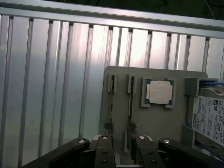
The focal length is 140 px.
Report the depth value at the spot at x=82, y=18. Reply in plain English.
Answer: It's 0.275 meters away.
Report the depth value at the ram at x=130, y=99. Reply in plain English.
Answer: It's 0.264 meters away.
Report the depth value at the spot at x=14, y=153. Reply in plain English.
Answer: It's 0.274 meters away.
